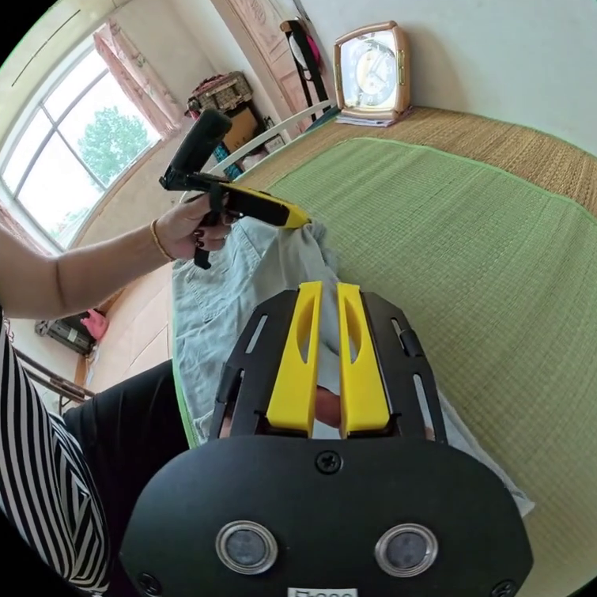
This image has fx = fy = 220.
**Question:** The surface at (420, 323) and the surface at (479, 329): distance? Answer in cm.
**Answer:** 9 cm

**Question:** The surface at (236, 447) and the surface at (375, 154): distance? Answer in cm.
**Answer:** 77 cm

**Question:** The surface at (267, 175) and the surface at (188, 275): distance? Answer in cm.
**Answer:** 55 cm

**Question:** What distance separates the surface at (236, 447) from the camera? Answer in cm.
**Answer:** 5 cm

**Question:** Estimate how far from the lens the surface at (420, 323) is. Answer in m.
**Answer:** 0.29 m

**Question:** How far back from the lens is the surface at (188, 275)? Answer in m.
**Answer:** 0.61 m

